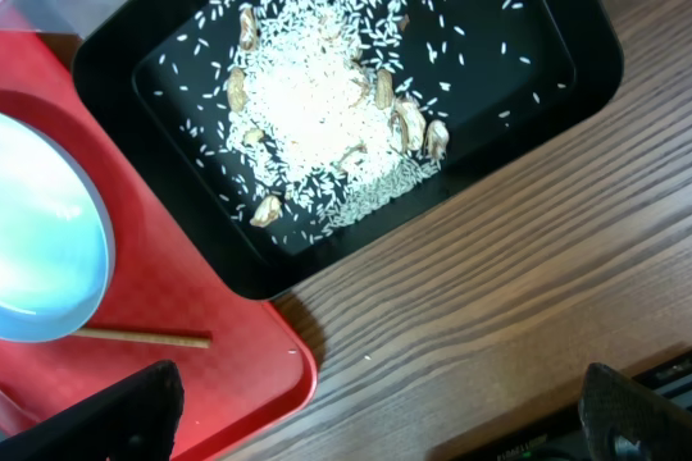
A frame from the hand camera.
Q: What's the distance from the claw tips to the black tray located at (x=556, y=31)?
A: roughly 0.238 metres
